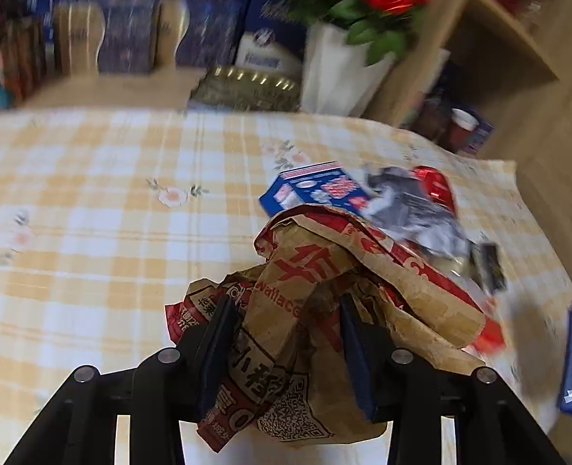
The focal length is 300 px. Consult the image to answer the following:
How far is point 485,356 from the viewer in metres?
0.27

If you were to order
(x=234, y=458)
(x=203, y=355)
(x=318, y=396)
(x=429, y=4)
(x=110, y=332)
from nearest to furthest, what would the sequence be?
1. (x=203, y=355)
2. (x=318, y=396)
3. (x=234, y=458)
4. (x=110, y=332)
5. (x=429, y=4)

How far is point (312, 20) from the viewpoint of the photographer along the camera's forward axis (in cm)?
38.1

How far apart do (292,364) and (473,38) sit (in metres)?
1.05

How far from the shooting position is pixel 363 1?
307 mm

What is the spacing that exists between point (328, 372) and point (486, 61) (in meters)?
0.99

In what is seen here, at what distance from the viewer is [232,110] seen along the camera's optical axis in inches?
18.69

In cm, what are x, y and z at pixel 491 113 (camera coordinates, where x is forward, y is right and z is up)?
(66.1, 60.8, 34.4)

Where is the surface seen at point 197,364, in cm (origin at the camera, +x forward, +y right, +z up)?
(7.3, -2.4, -3.6)

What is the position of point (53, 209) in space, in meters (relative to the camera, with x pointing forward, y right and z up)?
(0.230, -0.235, 0.021)

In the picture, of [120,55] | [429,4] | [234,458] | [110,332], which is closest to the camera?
[234,458]

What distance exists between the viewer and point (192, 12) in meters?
0.45

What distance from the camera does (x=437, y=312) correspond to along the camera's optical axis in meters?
0.12

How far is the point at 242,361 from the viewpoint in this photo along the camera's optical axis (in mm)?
96

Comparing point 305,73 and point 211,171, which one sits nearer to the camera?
point 211,171

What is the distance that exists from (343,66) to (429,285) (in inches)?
17.06

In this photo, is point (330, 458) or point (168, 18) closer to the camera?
point (330, 458)

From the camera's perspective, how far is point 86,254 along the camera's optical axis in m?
0.22

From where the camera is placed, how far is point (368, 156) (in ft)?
1.49

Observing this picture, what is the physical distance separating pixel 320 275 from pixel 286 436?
8.5 cm

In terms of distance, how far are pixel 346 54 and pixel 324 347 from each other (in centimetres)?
45.7

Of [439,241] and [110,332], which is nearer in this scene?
[110,332]

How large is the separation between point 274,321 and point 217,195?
8.99 inches
